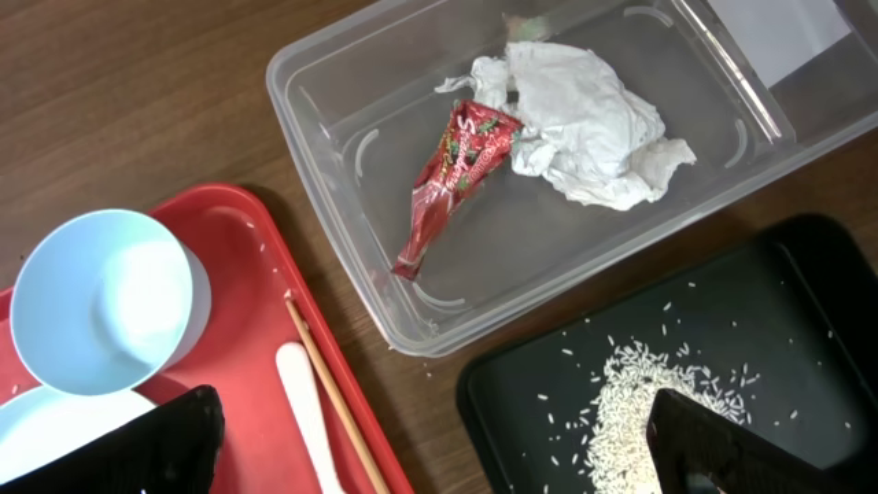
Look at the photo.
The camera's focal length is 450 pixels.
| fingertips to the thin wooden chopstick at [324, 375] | 230 millimeters. |
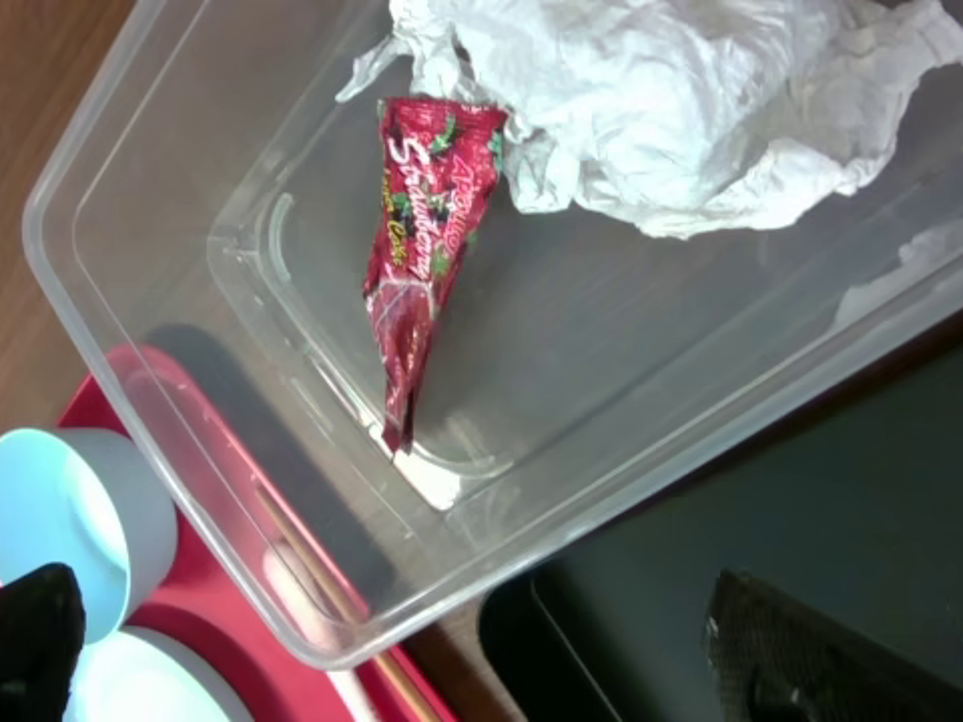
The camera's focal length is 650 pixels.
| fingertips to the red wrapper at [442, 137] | 174 millimeters. |
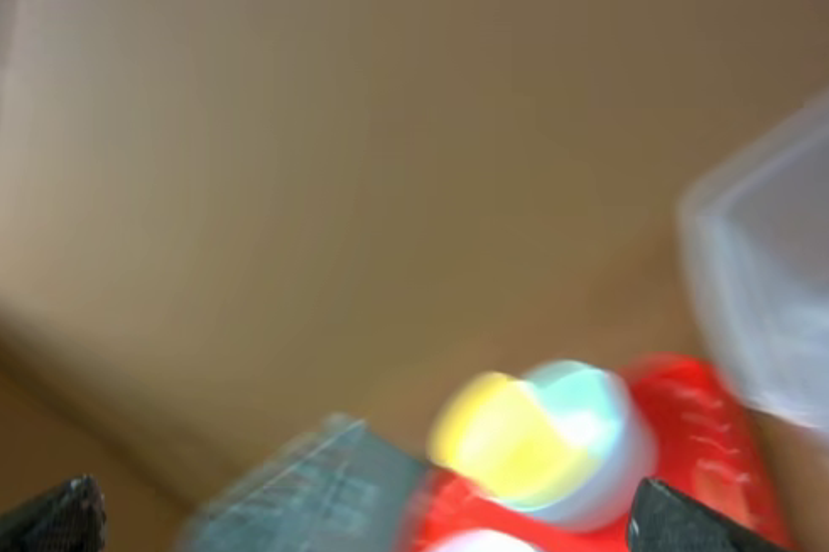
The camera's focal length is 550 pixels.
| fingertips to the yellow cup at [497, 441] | 279 millimeters. |
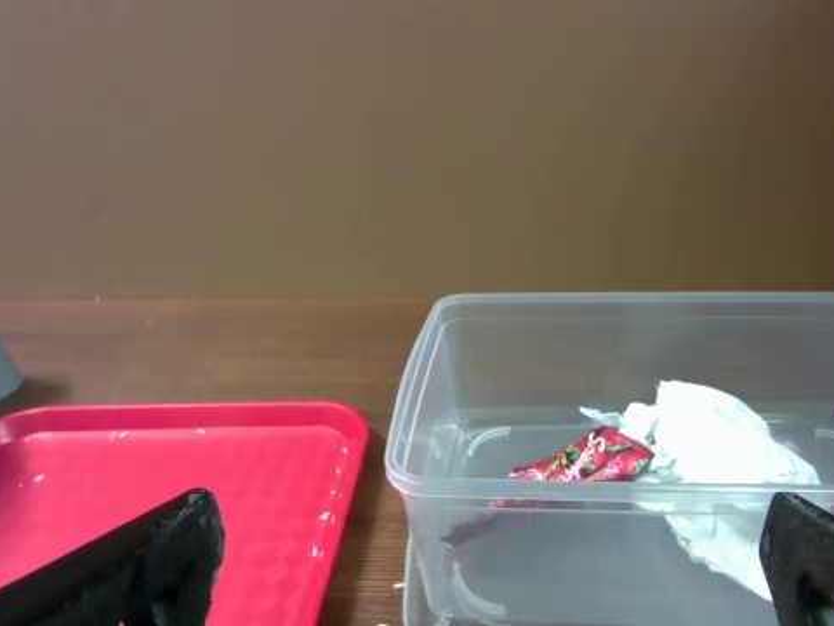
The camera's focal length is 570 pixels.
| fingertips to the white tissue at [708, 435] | 248 millimeters. |
